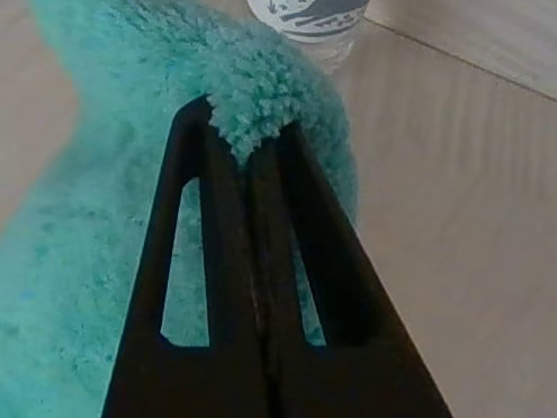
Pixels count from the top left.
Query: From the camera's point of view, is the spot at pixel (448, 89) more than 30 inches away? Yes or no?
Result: no
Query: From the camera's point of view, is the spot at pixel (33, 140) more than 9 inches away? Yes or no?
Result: yes
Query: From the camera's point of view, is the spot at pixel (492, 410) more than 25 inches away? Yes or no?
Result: no
